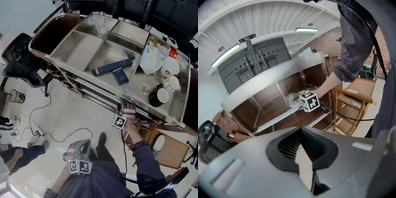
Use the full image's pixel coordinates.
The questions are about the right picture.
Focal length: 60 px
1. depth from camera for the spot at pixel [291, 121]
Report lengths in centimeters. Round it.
75 centimeters.
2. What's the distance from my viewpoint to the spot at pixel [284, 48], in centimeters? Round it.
81 centimeters.
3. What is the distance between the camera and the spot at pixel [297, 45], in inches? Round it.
145 inches.
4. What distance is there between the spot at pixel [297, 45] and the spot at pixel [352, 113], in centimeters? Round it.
541 centimeters.
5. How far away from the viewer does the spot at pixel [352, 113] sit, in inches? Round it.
19 inches.
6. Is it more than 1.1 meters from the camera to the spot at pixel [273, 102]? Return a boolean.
False
